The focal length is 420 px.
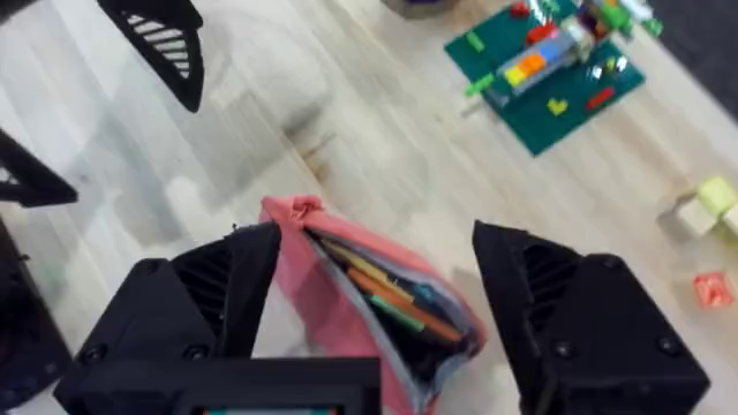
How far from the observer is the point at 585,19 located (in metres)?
0.400

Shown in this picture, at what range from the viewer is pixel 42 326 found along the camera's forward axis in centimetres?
40.0

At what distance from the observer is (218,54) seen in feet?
1.552

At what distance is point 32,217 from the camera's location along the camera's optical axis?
17.01 inches

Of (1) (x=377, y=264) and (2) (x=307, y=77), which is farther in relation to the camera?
(2) (x=307, y=77)

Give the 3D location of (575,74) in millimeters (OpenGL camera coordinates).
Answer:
(221, 140, -462)

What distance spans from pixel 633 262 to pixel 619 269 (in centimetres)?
34.1

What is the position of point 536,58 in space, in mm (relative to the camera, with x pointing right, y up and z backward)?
(156, 137, -404)

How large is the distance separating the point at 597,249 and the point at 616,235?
0.081ft

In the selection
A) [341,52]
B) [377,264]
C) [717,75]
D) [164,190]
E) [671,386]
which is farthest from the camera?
[717,75]

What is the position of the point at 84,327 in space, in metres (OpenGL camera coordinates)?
(-0.280, -0.123, -0.408)

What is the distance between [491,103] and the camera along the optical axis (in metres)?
0.459

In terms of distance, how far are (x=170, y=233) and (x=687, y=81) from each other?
578mm

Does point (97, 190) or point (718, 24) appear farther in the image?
point (718, 24)

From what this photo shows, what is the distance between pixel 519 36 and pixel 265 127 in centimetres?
29.9

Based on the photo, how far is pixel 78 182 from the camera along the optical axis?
1.444 ft

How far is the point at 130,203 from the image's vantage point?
17.13 inches

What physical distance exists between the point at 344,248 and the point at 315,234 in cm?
2.6

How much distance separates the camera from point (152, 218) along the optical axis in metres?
0.432

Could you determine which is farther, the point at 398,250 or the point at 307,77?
the point at 307,77

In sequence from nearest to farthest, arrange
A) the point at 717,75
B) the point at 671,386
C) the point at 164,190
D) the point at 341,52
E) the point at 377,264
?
the point at 671,386 < the point at 377,264 < the point at 164,190 < the point at 341,52 < the point at 717,75

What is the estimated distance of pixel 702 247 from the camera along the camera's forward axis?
42.2 centimetres

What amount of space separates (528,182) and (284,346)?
295mm
